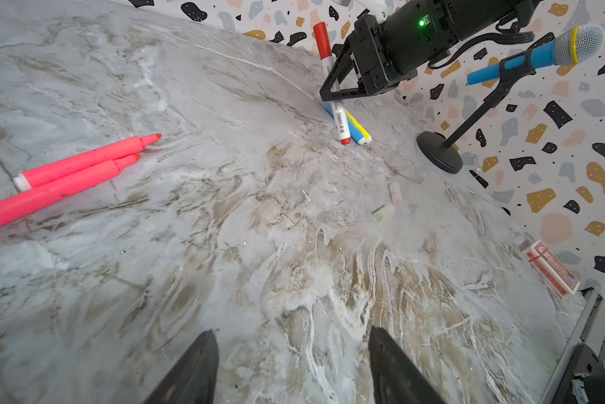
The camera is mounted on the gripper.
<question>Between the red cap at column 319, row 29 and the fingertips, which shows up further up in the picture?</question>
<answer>The red cap at column 319, row 29.</answer>
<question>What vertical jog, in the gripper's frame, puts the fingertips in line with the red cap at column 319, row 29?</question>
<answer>11.5 cm up.</answer>
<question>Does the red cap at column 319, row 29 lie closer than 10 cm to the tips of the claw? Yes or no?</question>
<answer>No.</answer>
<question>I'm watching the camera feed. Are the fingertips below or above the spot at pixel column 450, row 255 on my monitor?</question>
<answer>Below.</answer>
